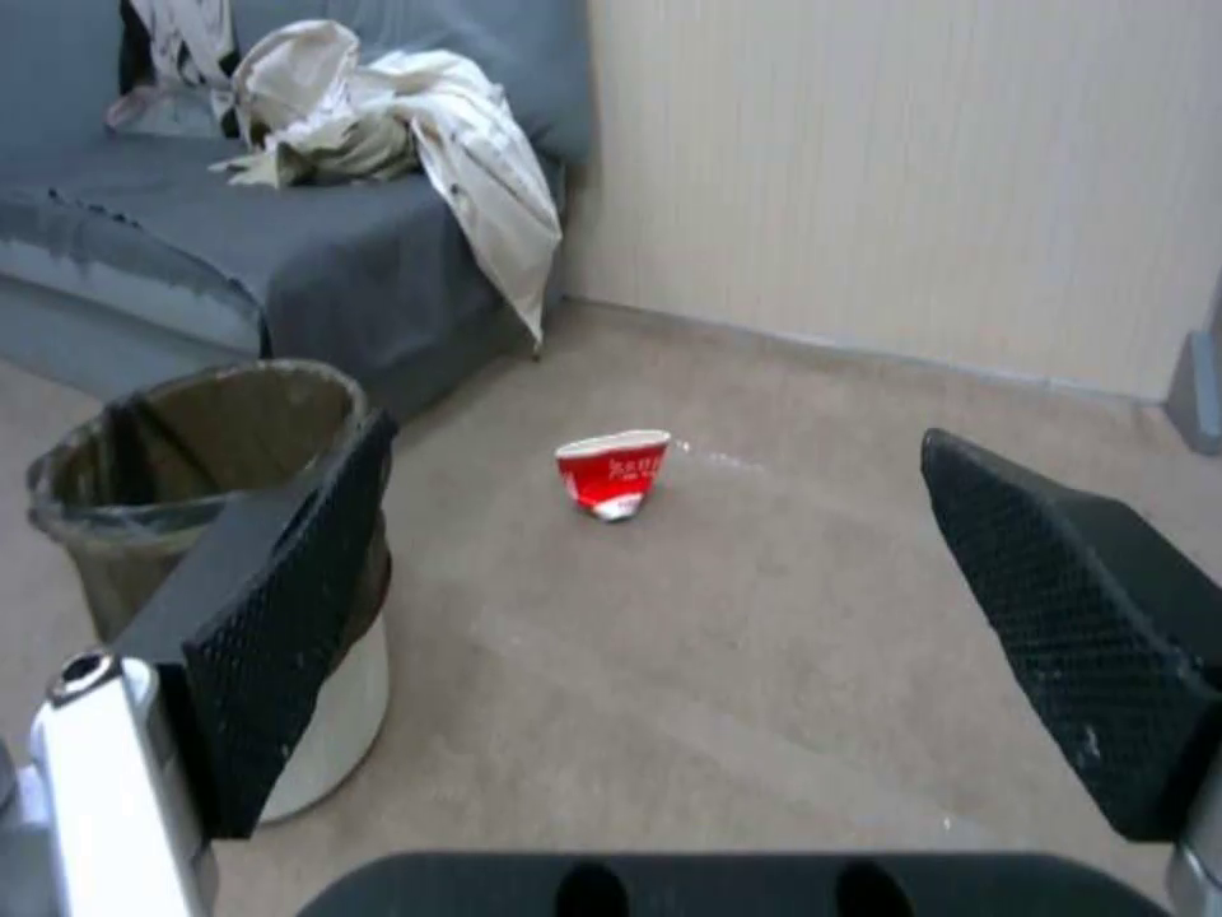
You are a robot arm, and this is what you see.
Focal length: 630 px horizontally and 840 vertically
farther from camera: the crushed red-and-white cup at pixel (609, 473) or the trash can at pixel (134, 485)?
The crushed red-and-white cup
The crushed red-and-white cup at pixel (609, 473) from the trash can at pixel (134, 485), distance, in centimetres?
51.4 cm
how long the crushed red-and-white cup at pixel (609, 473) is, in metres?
0.128 m
